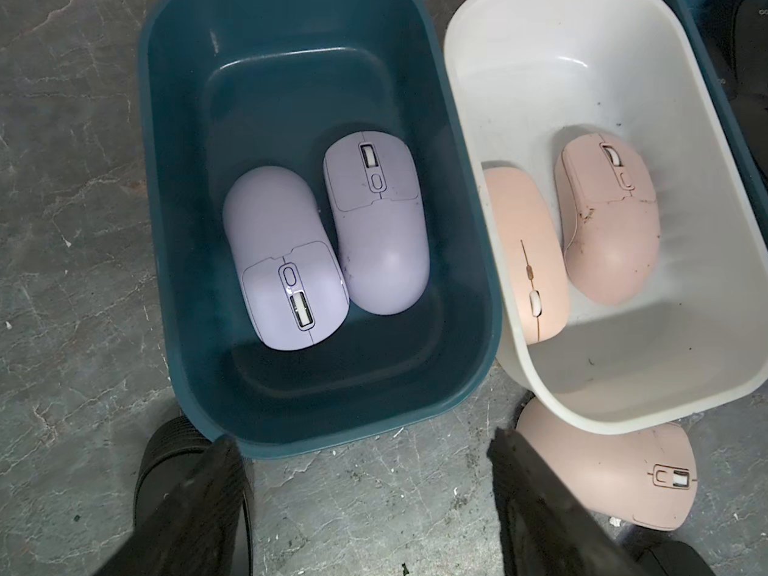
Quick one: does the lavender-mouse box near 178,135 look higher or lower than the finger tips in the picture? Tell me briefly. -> In the picture, the lavender-mouse box near 178,135 appears higher than the finger tips.
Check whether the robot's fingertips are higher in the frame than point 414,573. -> Yes.
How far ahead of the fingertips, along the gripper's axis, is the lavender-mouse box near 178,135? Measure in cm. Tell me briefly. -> Something like 18.1 cm.
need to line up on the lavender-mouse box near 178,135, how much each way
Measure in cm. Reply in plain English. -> 11.3 cm left and 2.6 cm up to line up with the lavender-mouse box near 178,135.
